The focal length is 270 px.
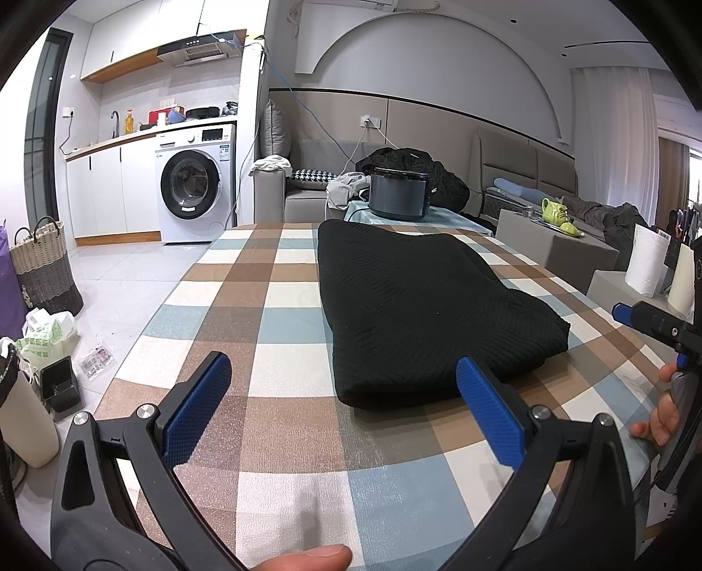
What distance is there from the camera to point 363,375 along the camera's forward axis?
0.606ft

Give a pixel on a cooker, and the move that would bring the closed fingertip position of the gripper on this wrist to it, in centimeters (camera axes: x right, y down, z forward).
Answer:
(398, 193), offset (27.5, -44.1, 110.6)

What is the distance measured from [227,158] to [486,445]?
2.148 metres

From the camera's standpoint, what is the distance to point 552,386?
20.9cm

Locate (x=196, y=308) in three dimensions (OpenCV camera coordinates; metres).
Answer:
(-0.187, 0.039, 0.314)

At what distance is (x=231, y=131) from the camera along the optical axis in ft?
5.615

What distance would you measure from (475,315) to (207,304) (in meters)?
0.323

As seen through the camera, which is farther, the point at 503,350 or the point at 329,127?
the point at 329,127

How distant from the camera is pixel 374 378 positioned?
18.3 centimetres

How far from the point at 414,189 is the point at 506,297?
3.432 ft

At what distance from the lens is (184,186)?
5.903 ft

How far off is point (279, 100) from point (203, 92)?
83.7 cm

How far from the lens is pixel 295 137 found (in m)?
2.450

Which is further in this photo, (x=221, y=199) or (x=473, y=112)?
(x=473, y=112)

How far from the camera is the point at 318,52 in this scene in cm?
207.4

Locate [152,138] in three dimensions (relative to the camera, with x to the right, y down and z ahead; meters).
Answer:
(-1.600, -1.184, 1.654)

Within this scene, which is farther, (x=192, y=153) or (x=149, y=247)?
(x=149, y=247)

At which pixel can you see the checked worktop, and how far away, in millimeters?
(281,439), 169 millimeters

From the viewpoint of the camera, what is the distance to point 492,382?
0.083 m
